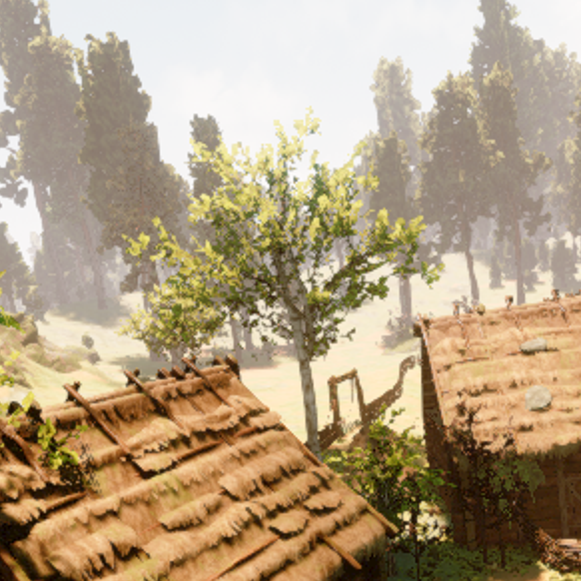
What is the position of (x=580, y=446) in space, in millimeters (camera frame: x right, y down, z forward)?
(9542, 5260, 20505)

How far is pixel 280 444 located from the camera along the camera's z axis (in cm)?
1568

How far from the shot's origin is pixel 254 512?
13.0 m

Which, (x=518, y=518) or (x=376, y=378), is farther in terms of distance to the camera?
(x=376, y=378)

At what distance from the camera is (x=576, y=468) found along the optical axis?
68.3 feet

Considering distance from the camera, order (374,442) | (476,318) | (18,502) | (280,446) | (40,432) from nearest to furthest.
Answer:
(18,502), (40,432), (280,446), (476,318), (374,442)

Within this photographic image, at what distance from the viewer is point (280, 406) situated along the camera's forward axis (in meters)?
53.1

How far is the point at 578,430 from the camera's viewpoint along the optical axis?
2073 centimetres

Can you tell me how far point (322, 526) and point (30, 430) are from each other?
6535mm

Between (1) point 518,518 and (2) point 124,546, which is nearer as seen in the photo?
(2) point 124,546

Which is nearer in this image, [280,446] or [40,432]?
[40,432]

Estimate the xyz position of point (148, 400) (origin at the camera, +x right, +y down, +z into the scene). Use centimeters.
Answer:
(-330, 265, 1457)

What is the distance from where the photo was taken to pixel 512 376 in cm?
2257

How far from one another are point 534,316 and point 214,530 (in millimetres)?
16686

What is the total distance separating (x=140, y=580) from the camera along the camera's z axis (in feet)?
33.8

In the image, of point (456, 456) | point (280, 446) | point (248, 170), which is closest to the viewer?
point (280, 446)

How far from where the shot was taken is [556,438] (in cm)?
2057

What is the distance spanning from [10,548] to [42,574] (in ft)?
2.23

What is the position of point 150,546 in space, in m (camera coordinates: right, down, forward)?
(-2.63, 4.82, 11.21)

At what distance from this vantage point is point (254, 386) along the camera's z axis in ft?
222

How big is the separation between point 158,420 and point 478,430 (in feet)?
38.6

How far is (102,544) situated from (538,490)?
1582 centimetres

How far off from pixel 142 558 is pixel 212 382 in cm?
608
